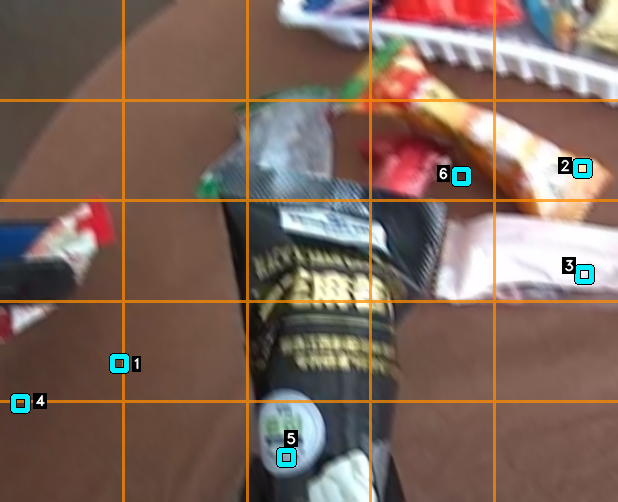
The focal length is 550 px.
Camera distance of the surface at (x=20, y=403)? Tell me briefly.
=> About 228 mm.
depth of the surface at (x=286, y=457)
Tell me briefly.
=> Approximately 86 mm.
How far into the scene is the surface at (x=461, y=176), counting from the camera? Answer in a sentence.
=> The depth is 223 mm.
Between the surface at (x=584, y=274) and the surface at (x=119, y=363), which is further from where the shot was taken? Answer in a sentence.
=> The surface at (x=119, y=363) sits farther back.
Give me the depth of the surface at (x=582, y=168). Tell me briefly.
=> About 190 mm.
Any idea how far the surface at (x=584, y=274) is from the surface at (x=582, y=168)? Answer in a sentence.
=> I get 47 mm.
